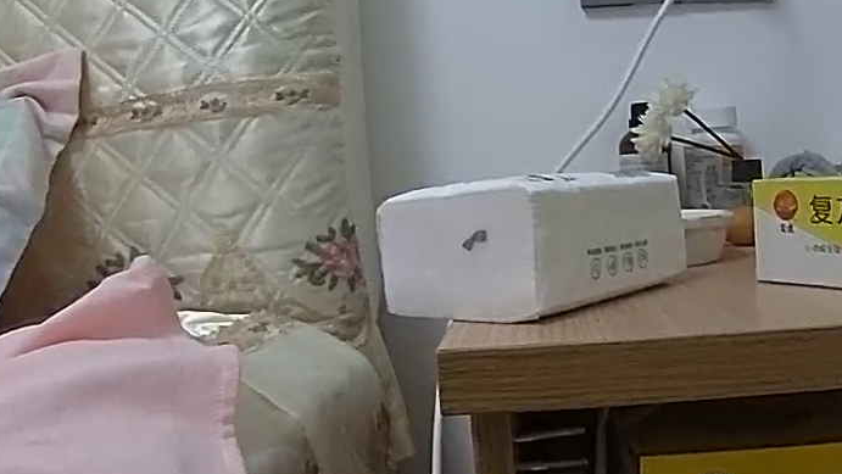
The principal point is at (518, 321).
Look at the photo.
Prompt: Tell me the coordinates of the white tissue pack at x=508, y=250 in the camera's frame of reference, where the axes are x right, y down, z forward, in centimetres.
Response: (-0.8, -2.2, 36.5)

